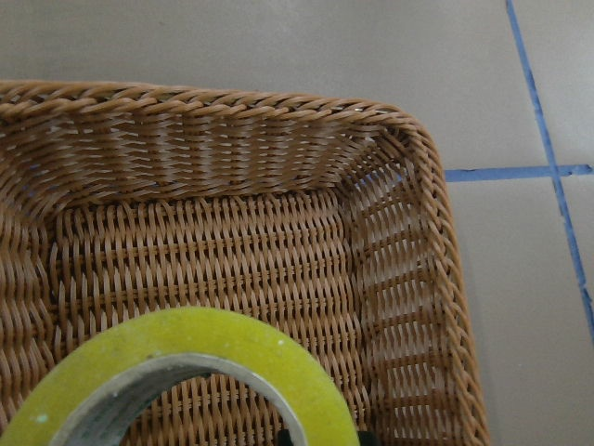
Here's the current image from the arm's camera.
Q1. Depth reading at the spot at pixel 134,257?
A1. Around 9.0 inches

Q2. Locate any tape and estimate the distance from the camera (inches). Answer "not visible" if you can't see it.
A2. 186,348, 5.1 inches

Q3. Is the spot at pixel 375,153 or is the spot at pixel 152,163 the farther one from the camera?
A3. The spot at pixel 375,153

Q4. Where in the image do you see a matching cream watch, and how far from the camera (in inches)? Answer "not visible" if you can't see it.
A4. not visible

